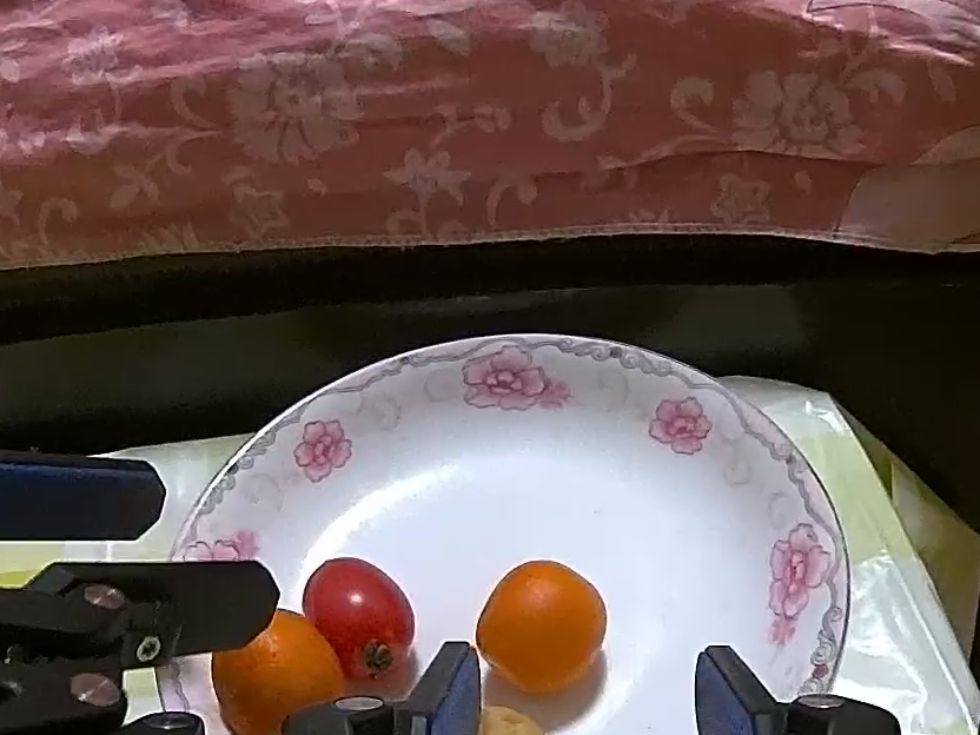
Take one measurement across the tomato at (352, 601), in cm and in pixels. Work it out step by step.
Real size ~ 3.3 cm
Edge pixels: (326, 562), (396, 666)
Apparent size = sqrt((396 - 326)**2 + (666 - 562)**2) = 125 px
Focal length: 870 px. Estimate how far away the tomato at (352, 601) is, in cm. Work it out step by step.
Distance from the camera = focal length * real size / apparent size = 870 * 3.3 / 125 = 23.0 cm
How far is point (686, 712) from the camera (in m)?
0.214
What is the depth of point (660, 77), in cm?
25.7
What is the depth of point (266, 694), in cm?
19.0
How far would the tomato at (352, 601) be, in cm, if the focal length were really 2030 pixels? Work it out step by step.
Distance from the camera = focal length * real size / apparent size = 2030 * 3.3 / 125 = 53.6 cm
